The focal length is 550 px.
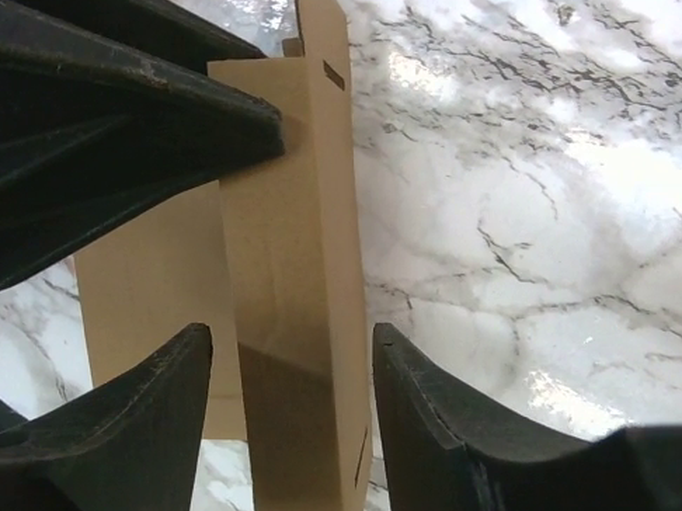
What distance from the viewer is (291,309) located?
5.36 inches

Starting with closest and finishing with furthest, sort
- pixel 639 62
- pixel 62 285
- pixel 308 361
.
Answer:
pixel 308 361
pixel 639 62
pixel 62 285

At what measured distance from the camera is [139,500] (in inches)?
3.39

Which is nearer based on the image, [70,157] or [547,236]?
[70,157]

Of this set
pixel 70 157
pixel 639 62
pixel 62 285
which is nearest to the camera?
pixel 70 157

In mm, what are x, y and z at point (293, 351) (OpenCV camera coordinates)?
(-12, 24, 137)

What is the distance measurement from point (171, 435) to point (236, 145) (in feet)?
0.21

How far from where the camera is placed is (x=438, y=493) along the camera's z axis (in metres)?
0.07

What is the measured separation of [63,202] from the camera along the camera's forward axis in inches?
4.68

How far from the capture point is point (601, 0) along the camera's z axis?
189 millimetres

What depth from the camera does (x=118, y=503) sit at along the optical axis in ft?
0.25

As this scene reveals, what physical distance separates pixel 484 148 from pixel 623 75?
0.166 feet

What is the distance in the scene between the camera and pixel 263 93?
12.9 cm

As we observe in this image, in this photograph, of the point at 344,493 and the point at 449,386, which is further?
the point at 344,493

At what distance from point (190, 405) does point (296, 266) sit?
4.1 cm

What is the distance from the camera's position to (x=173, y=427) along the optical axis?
10.6cm

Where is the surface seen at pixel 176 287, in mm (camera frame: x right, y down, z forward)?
(-68, 13, 225)

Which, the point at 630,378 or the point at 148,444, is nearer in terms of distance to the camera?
the point at 148,444

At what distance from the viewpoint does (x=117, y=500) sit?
0.251 ft

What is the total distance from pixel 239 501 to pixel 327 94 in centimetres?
19.5

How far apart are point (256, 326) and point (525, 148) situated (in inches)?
4.84

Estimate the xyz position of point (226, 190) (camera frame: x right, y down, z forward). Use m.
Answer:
(-0.028, -0.016, 0.132)

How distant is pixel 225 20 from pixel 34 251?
139 mm
